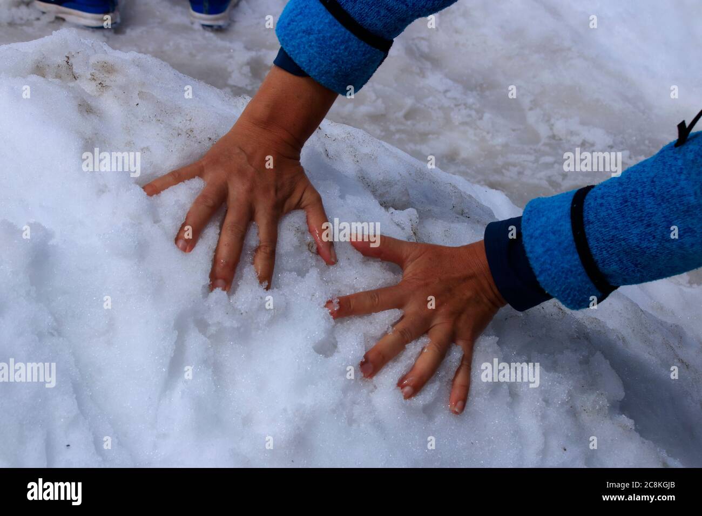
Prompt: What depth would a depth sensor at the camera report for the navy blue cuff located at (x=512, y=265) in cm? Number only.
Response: 76.0

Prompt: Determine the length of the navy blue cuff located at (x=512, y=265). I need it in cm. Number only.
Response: 7.8

